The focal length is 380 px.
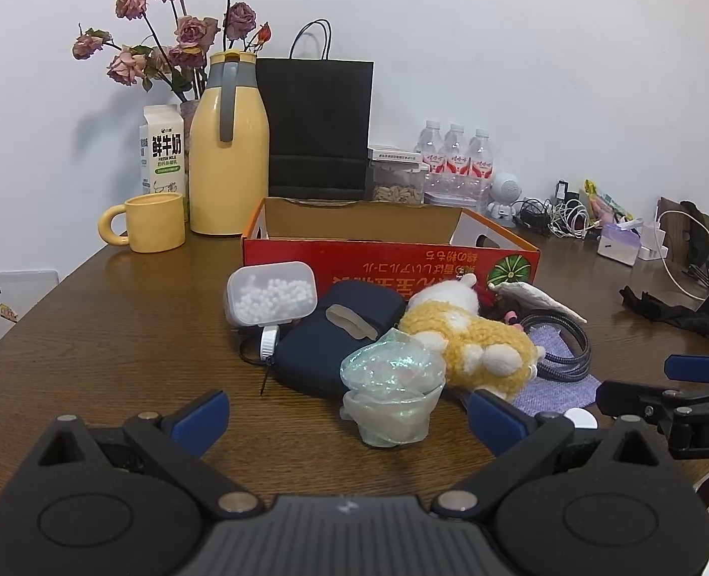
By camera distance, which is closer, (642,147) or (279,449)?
(279,449)

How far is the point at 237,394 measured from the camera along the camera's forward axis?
24.8 centimetres

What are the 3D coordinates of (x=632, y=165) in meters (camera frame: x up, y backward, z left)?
(0.394, -0.898, -0.878)

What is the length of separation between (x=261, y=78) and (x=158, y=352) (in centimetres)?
57.7

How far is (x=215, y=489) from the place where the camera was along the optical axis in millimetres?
61

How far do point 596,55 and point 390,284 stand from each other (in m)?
1.009

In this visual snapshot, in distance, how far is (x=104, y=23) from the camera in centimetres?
56.7

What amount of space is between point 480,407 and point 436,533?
3.25 inches

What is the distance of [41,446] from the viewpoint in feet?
0.203

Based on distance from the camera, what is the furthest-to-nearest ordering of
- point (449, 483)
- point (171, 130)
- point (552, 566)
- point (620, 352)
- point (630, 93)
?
1. point (630, 93)
2. point (171, 130)
3. point (620, 352)
4. point (449, 483)
5. point (552, 566)

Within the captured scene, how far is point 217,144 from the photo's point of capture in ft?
1.713

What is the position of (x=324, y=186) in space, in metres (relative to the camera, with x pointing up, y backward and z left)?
(0.199, -0.716, 0.058)

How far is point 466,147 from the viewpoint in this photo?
0.826m

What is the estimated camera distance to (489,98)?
0.790 m

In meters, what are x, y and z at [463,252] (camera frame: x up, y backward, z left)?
(0.037, -0.374, -0.111)

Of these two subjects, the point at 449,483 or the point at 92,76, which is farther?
the point at 92,76

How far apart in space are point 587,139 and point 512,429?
1.076 m

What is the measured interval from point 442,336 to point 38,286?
109.3 cm

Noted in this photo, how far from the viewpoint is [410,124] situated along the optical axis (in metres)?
0.799

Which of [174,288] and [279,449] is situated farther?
[174,288]

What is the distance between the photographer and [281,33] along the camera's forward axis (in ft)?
2.203

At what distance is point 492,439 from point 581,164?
105.2cm

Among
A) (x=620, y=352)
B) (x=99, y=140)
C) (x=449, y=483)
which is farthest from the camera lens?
(x=99, y=140)
